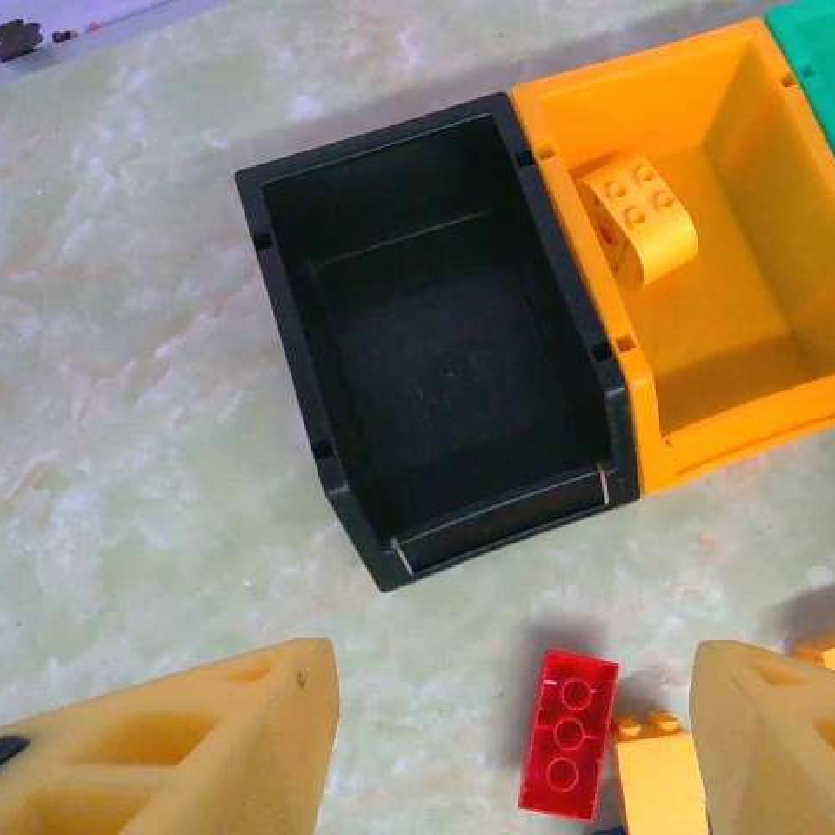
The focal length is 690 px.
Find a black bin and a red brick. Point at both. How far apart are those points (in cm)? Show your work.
Black bin: pixel (437, 348), depth: about 34.4 cm
Red brick: pixel (566, 734), depth: about 29.0 cm
Gap across the image: about 18.0 cm
Depth gap = 34.4 - 29.0 = 5.4 cm
Straight-line distance = sqrt(gap across the image^2 + depth gap^2) = sqrt(18.0^2 + 5.4^2) = 18.8 cm
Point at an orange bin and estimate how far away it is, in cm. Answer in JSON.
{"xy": [750, 331], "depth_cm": 34.7}
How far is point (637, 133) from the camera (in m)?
0.34
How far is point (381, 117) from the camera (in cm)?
37.6
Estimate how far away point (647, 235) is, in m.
0.32
